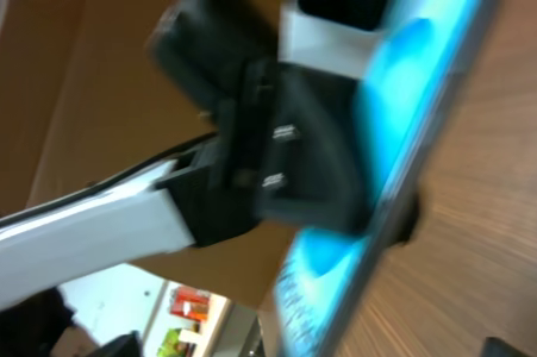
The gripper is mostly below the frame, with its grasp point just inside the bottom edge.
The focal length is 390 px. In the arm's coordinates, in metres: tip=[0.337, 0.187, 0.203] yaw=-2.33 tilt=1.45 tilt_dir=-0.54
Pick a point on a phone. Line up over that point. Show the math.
Phone: at (411, 119)
Going straight down, the gripper lands: right of the image
Gap right in the image ≈ 0.049 m, after correcting for the viewing angle (in raw pixels, the point is left of the landing spot)
Gap up in the image ≈ 0.044 m
Image right, in the arm's axes = (cos(yaw), sin(yaw)) = (cos(-2.33), sin(-2.33)) = (-0.688, -0.725)
Image up, in the arm's axes = (-sin(yaw), cos(yaw)) = (0.725, -0.688)
Move = gap right × image right + gap up × image up = 0.049 × (-0.688, -0.725) + 0.044 × (0.725, -0.688) = (-0.002, -0.066) m
Target = tip + move = (0.337, 0.187) + (-0.002, -0.066) = (0.335, 0.121) m
Distance to move = √((-0.002)² + (-0.066)²) = 0.066 m
Lined up already (within 0.02 m)? 0.066 ≥ 0.02, so no
